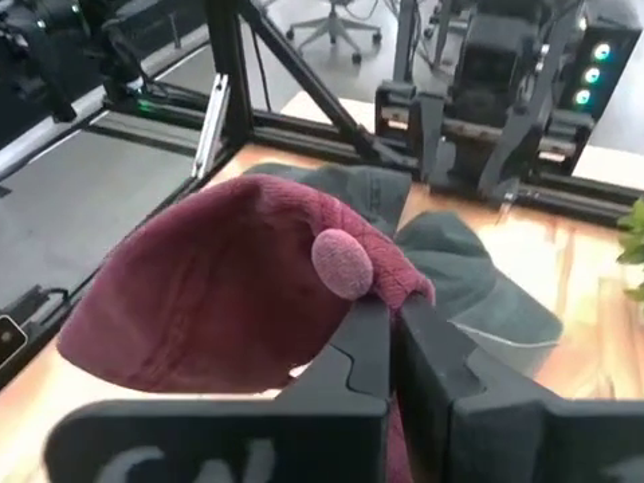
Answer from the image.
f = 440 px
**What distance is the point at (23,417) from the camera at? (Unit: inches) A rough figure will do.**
Roughly 16 in from the viewpoint.

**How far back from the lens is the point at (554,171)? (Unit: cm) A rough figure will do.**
The depth is 39 cm.

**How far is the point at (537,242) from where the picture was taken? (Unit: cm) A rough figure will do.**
Roughly 55 cm from the viewpoint.

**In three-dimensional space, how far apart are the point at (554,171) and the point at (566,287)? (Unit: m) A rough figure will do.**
About 0.17 m apart.

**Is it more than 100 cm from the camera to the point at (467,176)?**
no

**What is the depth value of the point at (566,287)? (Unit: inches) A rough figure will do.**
That's 20 in.

